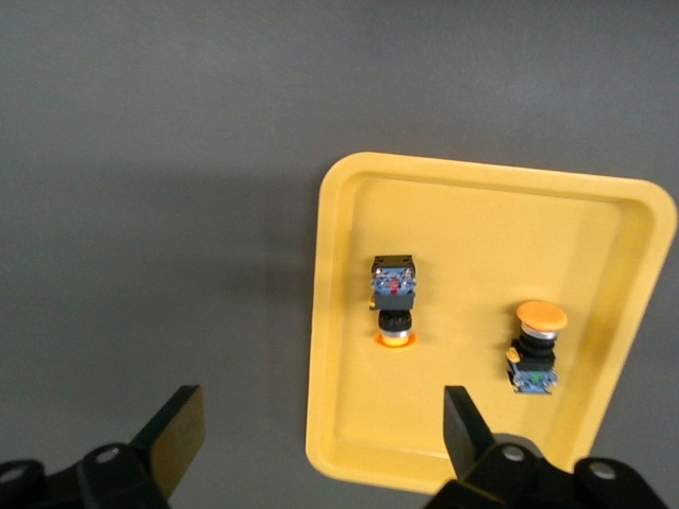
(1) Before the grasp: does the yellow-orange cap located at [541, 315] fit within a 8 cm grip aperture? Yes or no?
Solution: yes
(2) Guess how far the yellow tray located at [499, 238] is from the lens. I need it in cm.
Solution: The yellow tray located at [499, 238] is at a depth of 34.3 cm.
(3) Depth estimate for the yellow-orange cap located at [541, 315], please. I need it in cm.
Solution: In camera coordinates, the yellow-orange cap located at [541, 315] has a depth of 33.9 cm.
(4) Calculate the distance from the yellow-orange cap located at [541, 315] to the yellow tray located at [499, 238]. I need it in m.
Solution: Taking depth into account, the yellow-orange cap located at [541, 315] and the yellow tray located at [499, 238] are 0.073 m apart.
